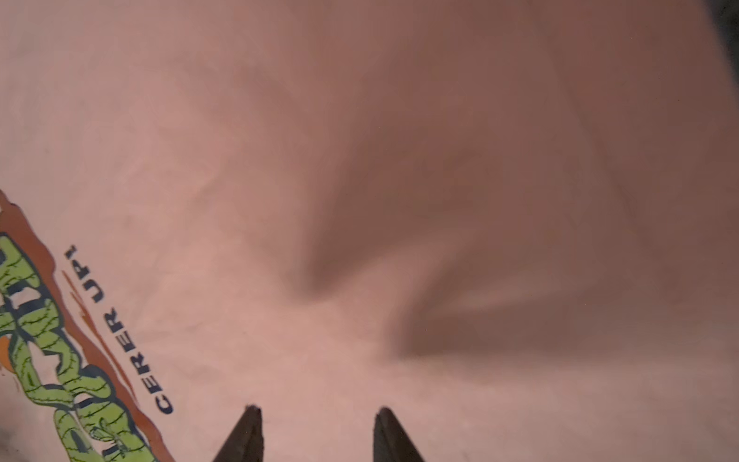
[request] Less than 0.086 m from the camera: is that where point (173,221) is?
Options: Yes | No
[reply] No
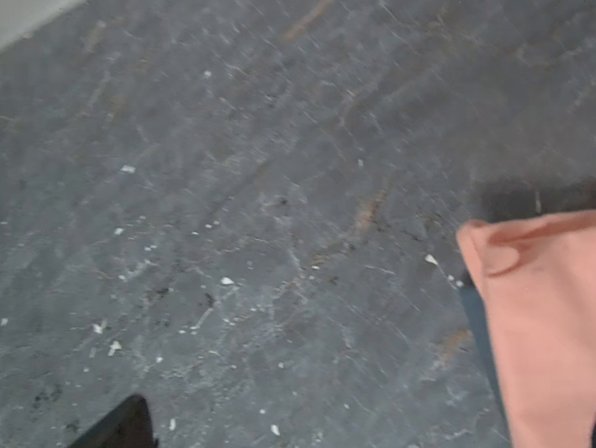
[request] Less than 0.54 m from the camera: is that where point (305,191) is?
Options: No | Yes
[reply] Yes
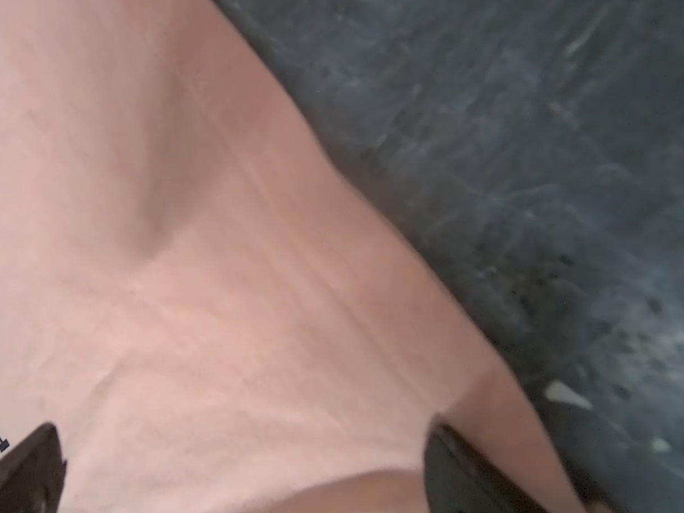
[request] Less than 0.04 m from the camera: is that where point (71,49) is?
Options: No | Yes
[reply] No
